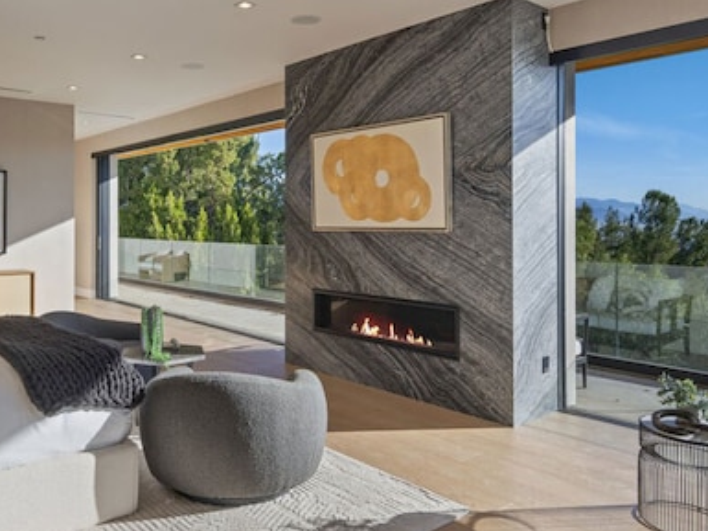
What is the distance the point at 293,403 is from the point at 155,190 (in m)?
9.41

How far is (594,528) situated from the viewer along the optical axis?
2731mm

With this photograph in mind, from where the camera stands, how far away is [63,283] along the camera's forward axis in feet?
25.6

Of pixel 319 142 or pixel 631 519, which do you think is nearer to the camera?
pixel 631 519

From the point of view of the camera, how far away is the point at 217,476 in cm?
288

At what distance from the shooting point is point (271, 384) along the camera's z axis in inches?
114

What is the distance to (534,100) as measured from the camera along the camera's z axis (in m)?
4.11

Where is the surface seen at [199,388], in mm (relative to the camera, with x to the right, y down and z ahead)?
(-648, 516, 2819)

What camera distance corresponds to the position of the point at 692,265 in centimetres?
409

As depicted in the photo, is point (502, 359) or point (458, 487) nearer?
point (458, 487)

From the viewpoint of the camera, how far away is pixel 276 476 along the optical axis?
9.58 ft

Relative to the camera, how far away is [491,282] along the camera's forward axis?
4.17 meters

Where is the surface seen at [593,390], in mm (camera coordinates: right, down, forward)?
(1716, 892, 4587)

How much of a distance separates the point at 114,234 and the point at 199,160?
1791mm

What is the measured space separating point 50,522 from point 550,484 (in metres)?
2.21

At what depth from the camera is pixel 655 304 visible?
4314 millimetres

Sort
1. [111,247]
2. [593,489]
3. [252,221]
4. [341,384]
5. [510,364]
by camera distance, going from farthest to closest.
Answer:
1. [111,247]
2. [252,221]
3. [341,384]
4. [510,364]
5. [593,489]

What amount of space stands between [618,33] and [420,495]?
2.96 m

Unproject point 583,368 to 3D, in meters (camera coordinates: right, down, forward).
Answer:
(1.69, 0.75, 4.69)

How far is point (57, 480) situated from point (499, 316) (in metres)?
2.61

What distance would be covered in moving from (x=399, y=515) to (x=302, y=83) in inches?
153

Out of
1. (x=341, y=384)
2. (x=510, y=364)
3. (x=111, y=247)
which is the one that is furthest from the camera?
(x=111, y=247)

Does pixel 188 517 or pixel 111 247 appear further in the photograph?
pixel 111 247
